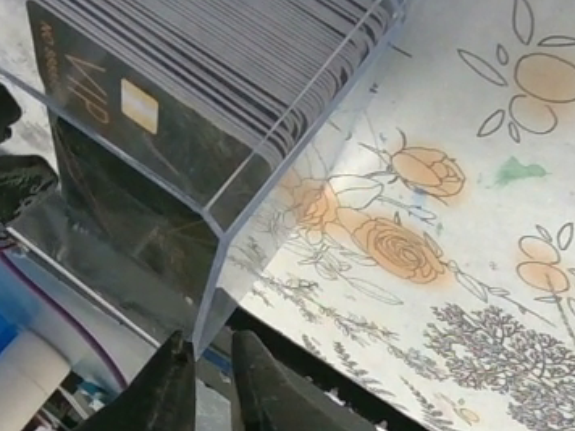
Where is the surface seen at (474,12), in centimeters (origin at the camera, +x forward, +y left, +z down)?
(13.3, -3.3, -3.7)

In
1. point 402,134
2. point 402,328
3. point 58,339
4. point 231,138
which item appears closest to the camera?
point 231,138

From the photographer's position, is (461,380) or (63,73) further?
(461,380)

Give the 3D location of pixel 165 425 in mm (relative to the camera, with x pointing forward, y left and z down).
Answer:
(100, 18, 31)

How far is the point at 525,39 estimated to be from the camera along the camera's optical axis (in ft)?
0.43

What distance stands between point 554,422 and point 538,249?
0.278 ft

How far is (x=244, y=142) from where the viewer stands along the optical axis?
11.8 cm

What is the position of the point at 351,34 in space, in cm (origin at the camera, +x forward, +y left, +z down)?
(13.2, -1.1, -3.3)

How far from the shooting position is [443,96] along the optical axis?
152mm

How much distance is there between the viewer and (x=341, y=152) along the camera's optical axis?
18.4 centimetres

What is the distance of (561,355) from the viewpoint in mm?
198

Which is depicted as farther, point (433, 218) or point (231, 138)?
point (433, 218)

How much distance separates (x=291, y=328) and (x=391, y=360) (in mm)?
53

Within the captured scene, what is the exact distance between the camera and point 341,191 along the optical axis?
0.657 feet

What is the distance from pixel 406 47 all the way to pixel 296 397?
0.260ft

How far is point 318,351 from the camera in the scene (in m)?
0.30

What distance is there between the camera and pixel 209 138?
122 mm

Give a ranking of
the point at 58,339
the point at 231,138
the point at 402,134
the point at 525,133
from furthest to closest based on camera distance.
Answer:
the point at 58,339 > the point at 402,134 > the point at 525,133 > the point at 231,138

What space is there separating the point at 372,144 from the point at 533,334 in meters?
0.07

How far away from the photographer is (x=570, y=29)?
12.4 centimetres

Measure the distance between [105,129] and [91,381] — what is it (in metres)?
0.72

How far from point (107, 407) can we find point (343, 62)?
0.242ft
